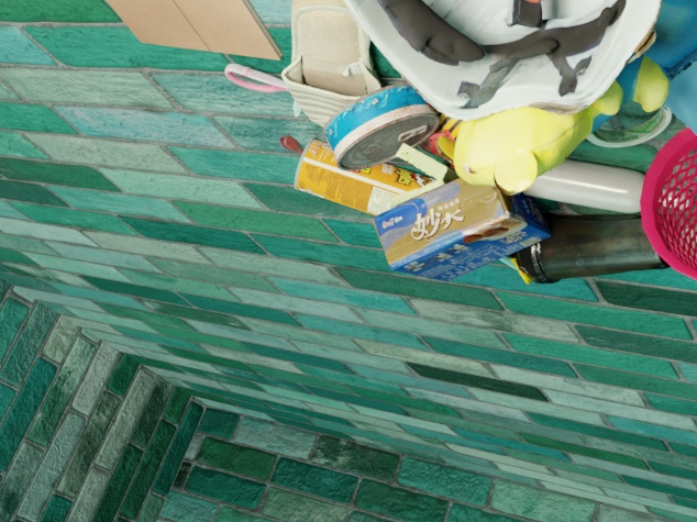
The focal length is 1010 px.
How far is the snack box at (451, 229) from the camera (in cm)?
122.5
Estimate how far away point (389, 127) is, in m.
1.143
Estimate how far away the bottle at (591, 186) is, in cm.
119.3
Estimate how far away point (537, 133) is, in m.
0.851
